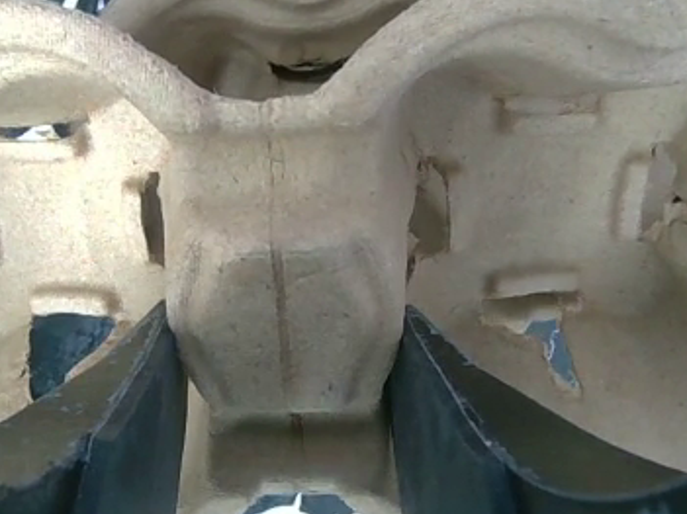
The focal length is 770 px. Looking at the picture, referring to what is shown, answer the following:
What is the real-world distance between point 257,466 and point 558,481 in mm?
77

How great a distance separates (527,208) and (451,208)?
16 mm

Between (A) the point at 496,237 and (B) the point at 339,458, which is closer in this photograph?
(B) the point at 339,458

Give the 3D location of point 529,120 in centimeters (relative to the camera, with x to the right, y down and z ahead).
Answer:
(3.5, -2.6, 14.7)

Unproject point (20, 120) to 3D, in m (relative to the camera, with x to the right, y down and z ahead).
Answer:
(-0.057, -0.024, 0.130)

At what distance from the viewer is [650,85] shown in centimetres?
11.0

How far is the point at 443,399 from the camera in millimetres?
98

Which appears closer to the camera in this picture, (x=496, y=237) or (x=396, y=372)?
(x=396, y=372)

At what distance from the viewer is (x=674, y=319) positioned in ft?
0.535

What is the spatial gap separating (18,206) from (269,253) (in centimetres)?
7.4

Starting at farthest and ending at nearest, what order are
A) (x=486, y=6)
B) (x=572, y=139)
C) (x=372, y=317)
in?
(x=572, y=139), (x=372, y=317), (x=486, y=6)

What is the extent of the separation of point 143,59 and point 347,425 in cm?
7.1

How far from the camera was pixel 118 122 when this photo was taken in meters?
0.144

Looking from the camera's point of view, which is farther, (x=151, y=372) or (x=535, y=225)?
(x=535, y=225)

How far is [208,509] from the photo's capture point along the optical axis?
0.137 meters

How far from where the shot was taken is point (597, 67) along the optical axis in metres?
0.107

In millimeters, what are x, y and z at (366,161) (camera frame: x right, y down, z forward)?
(3, -14, 112)

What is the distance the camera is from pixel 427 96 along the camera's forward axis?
0.137 meters

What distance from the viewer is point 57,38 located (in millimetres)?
101

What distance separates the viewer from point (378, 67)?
103 millimetres

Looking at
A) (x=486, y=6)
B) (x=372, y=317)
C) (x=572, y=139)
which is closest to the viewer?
(x=486, y=6)

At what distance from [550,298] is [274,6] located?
0.086m

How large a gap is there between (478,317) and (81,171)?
0.091 meters
